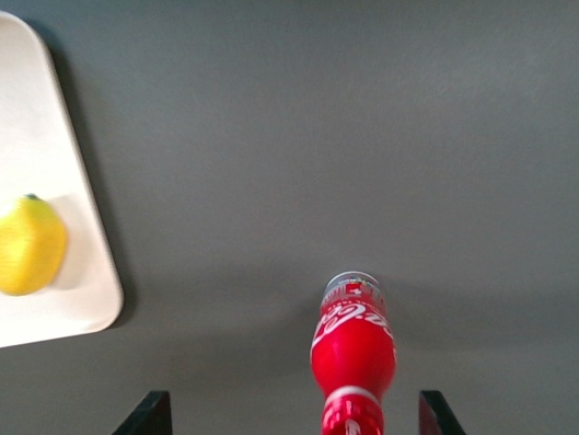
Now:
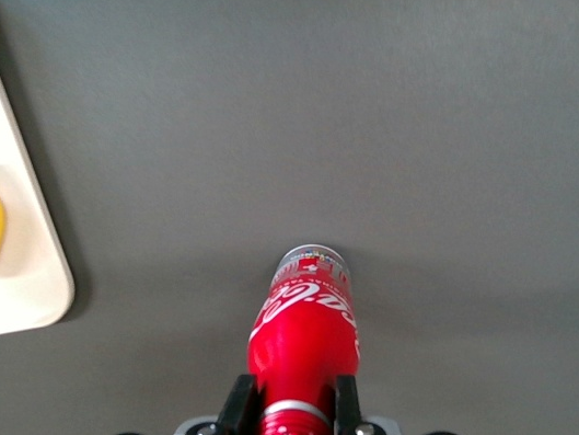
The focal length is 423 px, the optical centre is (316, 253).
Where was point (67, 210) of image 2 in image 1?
[119, 234]
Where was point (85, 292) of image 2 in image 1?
[132, 302]
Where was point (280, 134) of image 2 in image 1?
[300, 173]
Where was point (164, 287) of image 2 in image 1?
[199, 299]
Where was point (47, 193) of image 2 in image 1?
[104, 219]
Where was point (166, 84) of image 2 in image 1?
[207, 132]
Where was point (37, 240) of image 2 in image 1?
[93, 258]
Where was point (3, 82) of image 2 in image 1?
[73, 129]
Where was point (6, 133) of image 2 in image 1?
[72, 170]
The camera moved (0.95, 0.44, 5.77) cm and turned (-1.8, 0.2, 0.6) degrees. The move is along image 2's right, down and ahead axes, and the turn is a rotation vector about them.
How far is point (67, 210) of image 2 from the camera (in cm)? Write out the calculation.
Match in image 1: (119, 234)
Lens distortion: small
Corrected for the turn = (119, 234) rotated by (1.8, -0.2, -0.6) degrees = (117, 223)
Parallax in x = 117 − 67 = 50 px
Pixels from centre = 117 − 316 = -199 px
Depth = (focal length × move right − pixels from centre × move ahead) / parallax = (423 × 0.95 − (-199) × 5.77) / 50 = (401.85 − (-1148.23)) / 50 = 1550.08 / 50 = 31.0 cm
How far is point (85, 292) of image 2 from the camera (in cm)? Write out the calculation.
Match in image 1: (132, 302)
Lens distortion: small
Corrected for the turn = (132, 302) rotated by (1.8, -0.2, -0.6) degrees = (131, 291)
Parallax in x = 131 − 85 = 46 px
Pixels from centre = 131 − 316 = -185 px
Depth = (focal length × move right − pixels from centre × move ahead) / parallax = (423 × 0.95 − (-185) × 5.77) / 46 = (401.85 − (-1067.45)) / 46 = 1469.3 / 46 = 31.9 cm
